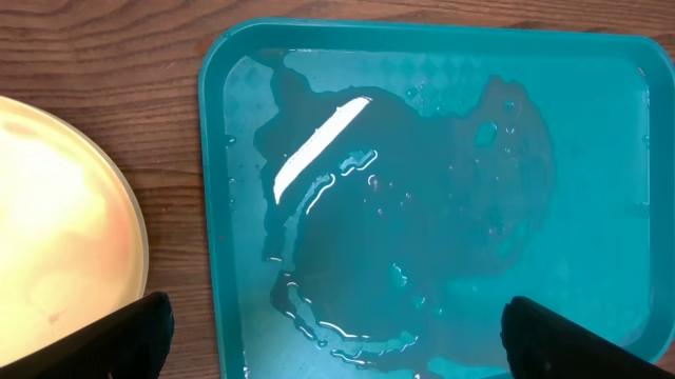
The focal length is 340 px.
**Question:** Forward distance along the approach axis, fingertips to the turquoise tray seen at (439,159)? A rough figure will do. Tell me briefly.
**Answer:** Around 7 in forward.

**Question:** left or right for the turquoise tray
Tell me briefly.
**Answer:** Right!

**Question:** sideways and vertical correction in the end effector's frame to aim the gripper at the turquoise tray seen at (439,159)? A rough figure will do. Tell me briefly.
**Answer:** It's 3 in right and 1 in down.

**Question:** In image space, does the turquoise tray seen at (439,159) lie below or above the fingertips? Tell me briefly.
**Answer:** In the frame, the turquoise tray seen at (439,159) is above the fingertips.

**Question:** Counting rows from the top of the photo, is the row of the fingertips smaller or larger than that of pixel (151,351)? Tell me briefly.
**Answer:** The row number is smaller for the fingertips.

